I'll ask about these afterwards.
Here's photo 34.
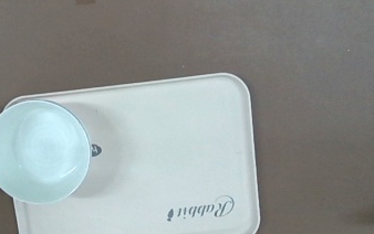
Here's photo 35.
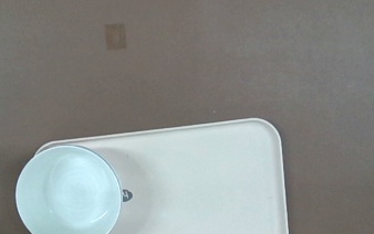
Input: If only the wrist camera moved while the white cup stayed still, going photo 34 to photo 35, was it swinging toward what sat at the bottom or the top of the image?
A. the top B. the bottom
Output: A.
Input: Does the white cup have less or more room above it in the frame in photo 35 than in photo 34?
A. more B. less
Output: A.
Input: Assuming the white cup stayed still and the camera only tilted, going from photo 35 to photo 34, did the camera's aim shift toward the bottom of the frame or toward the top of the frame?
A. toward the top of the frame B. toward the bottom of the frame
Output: B.
